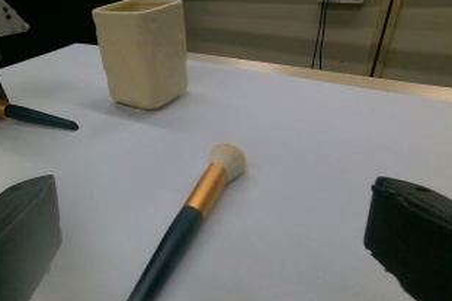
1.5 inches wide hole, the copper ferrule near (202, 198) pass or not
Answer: yes
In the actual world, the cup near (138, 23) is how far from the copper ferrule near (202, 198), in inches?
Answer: 7.7 inches
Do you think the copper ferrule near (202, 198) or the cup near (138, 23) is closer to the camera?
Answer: the copper ferrule
